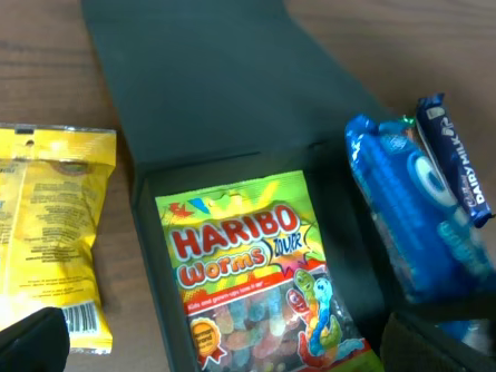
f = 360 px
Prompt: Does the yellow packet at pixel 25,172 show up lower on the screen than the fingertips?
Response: No.

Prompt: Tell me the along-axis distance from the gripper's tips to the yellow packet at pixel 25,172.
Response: That'd be 15.5 centimetres.

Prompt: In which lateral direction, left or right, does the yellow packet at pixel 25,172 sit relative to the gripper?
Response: Left for the yellow packet at pixel 25,172.

